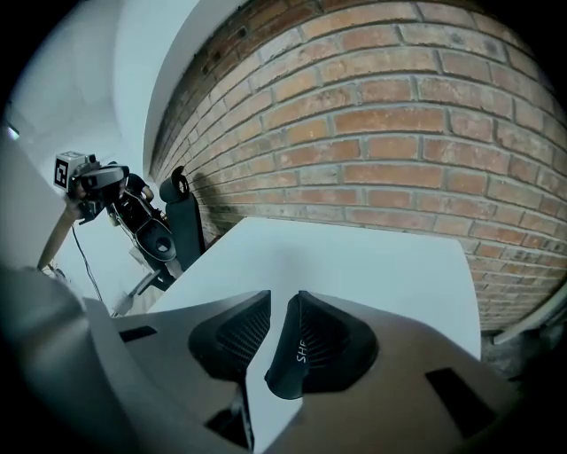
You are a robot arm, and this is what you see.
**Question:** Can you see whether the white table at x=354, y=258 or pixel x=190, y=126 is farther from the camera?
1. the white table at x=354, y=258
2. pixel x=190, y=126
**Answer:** 2.

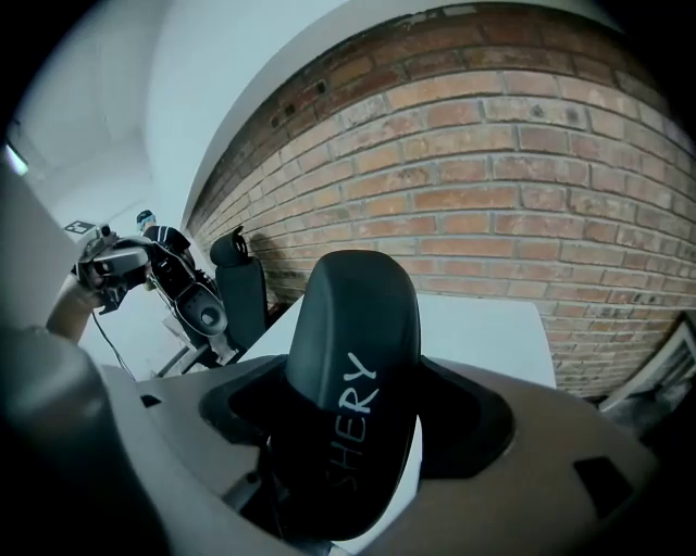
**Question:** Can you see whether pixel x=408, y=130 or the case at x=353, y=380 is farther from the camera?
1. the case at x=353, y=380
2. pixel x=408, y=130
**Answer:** 2.

